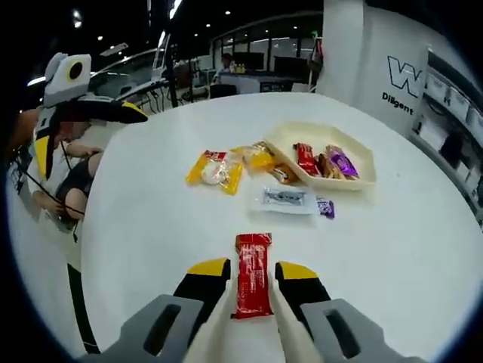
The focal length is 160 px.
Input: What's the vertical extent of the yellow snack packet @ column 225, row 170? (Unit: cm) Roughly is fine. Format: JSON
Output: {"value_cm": 2}
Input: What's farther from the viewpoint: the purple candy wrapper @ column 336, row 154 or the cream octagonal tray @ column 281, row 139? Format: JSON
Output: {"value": "cream octagonal tray"}
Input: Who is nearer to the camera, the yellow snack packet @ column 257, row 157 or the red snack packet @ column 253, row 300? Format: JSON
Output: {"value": "red snack packet"}
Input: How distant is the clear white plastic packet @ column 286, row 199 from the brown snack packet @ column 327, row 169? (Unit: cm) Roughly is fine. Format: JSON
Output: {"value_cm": 9}
